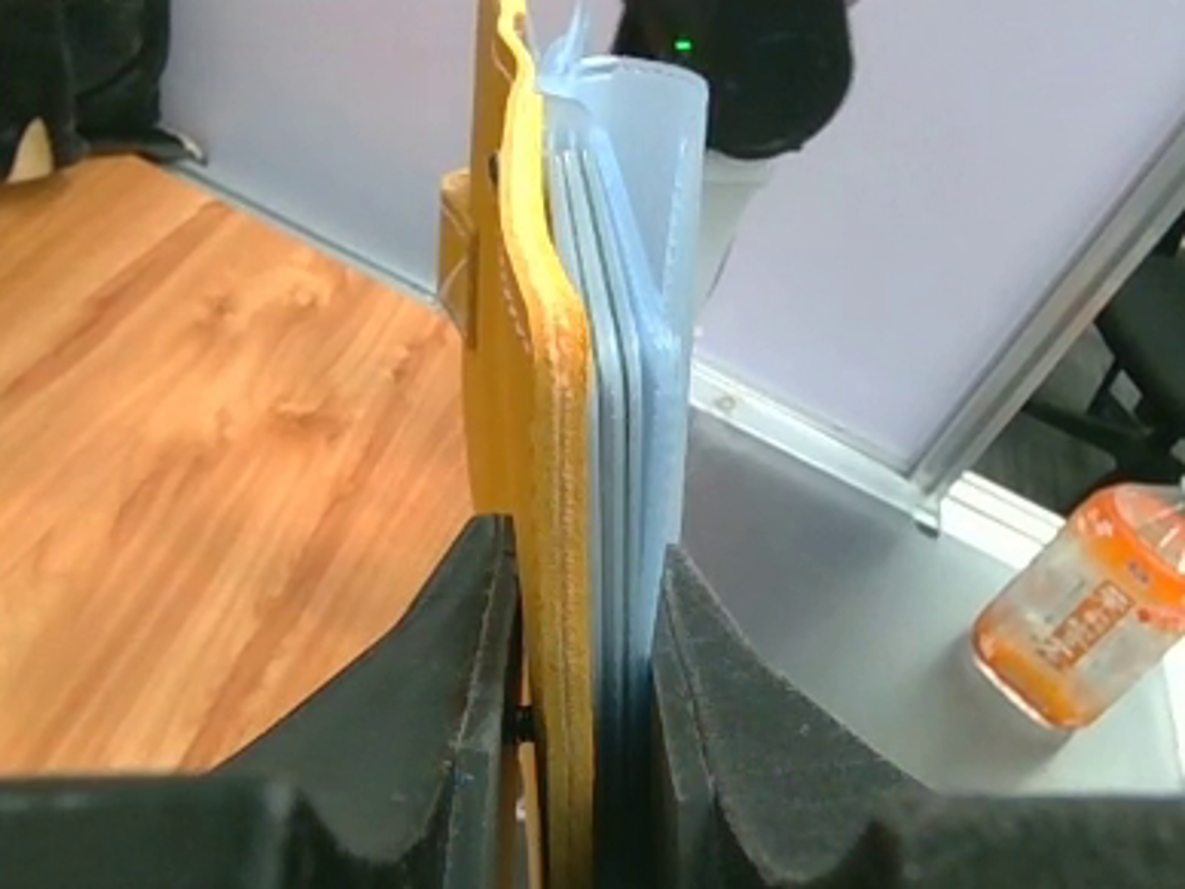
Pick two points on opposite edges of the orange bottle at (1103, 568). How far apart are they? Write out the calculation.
True size ≈ 9.2 cm
Edge pixels: (1063, 530), (1179, 638)
Size in the image = √((1179 - 1063)² + (638 - 530)²) = 158 px
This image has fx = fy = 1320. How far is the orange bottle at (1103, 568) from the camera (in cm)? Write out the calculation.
Distance from the camera = focal length × true size / size in the image = 1320 × 9.2 / 158 = 76.9 cm
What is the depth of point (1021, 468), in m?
2.655
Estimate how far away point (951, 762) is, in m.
0.811
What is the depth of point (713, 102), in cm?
47.3
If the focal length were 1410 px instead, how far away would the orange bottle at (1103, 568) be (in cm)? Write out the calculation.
Distance from the camera = focal length × true size / size in the image = 1410 × 9.2 / 158 = 82.1 cm
